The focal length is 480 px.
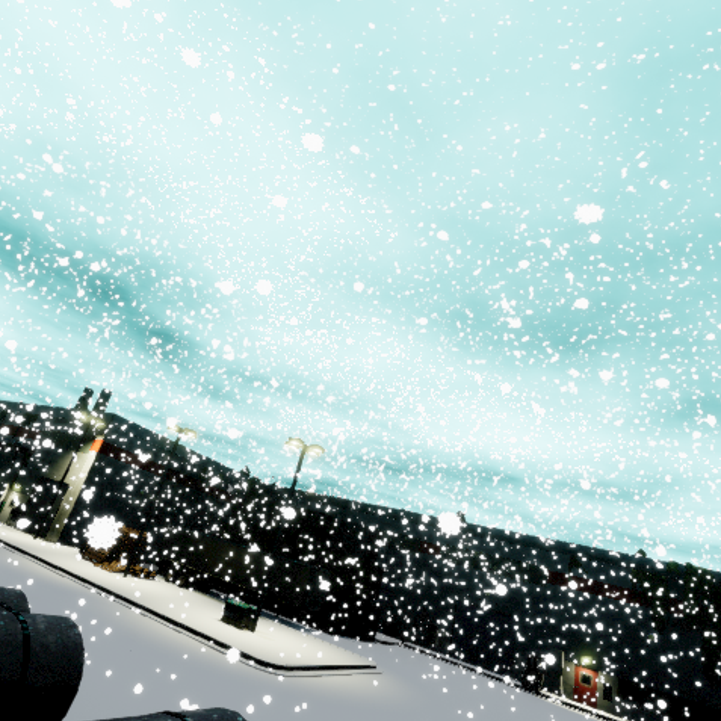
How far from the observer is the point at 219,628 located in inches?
889

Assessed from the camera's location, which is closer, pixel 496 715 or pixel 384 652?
pixel 496 715

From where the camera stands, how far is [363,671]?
24054mm

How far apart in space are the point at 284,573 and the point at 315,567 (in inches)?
92.2

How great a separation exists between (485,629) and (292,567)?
729 inches

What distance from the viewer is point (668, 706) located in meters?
35.1

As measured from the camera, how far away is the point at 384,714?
58.1 feet

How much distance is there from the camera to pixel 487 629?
4147cm

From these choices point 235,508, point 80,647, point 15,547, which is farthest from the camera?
point 235,508

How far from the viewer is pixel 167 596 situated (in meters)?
27.1

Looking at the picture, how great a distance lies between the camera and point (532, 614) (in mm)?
40461

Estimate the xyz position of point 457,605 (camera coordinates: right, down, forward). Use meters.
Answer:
(8.07, 21.31, 43.17)

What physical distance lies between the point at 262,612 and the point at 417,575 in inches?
636

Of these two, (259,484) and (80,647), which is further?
(259,484)

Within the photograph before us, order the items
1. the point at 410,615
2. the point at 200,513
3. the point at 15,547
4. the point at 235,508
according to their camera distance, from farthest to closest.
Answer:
the point at 235,508 > the point at 200,513 > the point at 410,615 > the point at 15,547

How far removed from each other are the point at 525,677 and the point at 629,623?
8700mm

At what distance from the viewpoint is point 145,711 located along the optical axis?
435 inches

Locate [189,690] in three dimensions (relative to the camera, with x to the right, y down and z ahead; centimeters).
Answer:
(-496, 945, 1350)

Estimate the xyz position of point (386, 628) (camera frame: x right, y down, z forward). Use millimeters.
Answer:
(2012, 24271, 44388)

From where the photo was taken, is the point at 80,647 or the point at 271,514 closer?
the point at 80,647

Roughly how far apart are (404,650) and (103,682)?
3181 centimetres

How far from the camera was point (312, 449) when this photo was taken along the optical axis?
27.8 m

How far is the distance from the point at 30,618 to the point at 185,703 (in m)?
7.97
